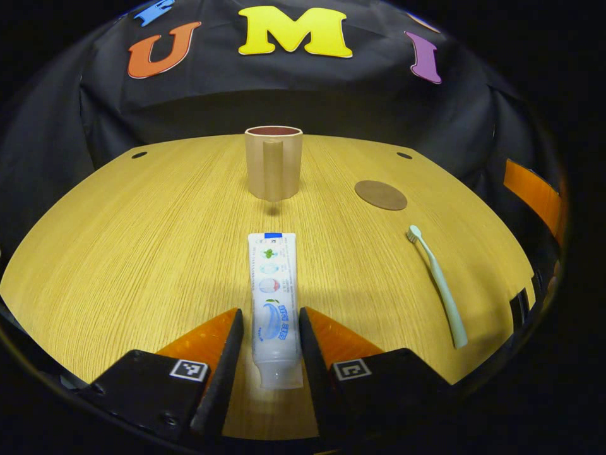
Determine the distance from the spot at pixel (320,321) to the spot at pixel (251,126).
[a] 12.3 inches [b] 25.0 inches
b
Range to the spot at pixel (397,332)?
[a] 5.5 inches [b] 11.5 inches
a
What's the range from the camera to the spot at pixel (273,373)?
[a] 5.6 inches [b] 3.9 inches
b
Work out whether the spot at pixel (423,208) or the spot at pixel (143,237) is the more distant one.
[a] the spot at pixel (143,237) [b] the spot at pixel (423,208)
b
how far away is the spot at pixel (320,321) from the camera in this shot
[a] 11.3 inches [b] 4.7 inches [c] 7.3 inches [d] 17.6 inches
b
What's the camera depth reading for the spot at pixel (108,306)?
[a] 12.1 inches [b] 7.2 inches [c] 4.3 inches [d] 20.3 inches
c
